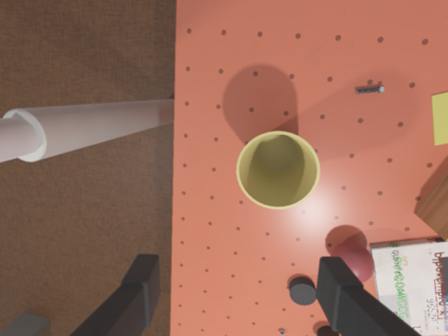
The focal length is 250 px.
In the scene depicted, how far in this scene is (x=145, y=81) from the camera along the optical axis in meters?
1.003

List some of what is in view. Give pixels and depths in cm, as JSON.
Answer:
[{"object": "cup", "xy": [277, 170], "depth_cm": 36.2}, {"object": "ball", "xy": [356, 259], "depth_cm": 32.9}, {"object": "cap", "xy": [302, 290], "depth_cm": 39.7}, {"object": "nut", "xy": [282, 331], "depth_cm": 44.4}, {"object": "bolt", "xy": [373, 90], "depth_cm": 30.6}]

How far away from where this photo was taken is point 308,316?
429 millimetres

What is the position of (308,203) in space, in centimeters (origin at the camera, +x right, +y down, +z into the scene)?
(12.7, 5.3, 37.1)

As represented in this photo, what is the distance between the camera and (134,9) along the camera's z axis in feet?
3.058

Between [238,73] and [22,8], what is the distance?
1207 millimetres

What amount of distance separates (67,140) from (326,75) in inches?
17.65

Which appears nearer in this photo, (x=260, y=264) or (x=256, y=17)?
(x=256, y=17)

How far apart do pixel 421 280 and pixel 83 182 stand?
1298 millimetres

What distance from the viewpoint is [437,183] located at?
328 millimetres

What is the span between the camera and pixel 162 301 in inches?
52.51

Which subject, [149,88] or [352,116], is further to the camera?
[149,88]

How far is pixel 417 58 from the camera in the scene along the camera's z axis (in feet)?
0.963

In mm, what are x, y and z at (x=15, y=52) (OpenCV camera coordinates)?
(-909, -506, 1082)

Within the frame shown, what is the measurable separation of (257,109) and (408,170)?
217 mm

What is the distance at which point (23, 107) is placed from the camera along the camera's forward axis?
1.155m

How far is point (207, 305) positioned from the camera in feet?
1.536

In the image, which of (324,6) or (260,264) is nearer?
(324,6)
